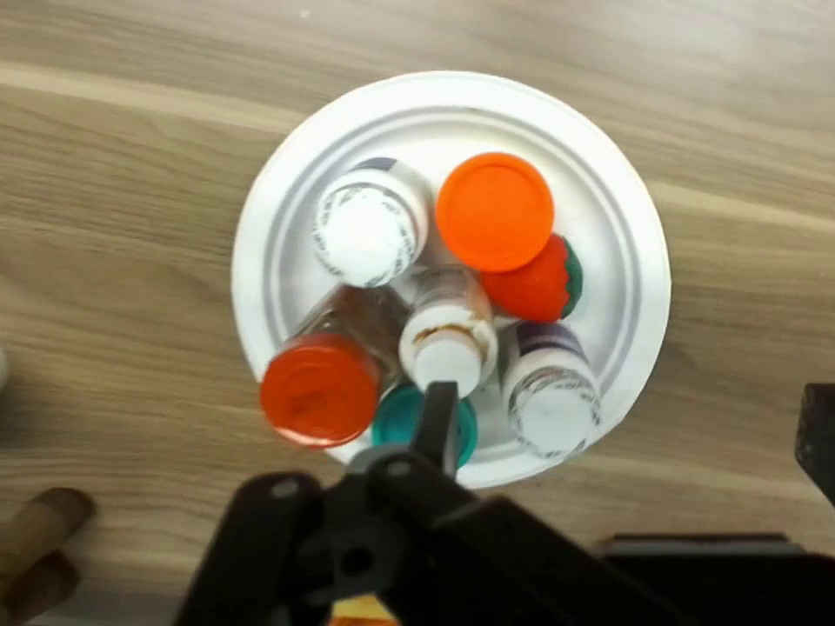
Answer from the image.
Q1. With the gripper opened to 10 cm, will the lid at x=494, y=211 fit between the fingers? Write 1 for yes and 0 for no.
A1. 1

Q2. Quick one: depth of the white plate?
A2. 29.6 cm.

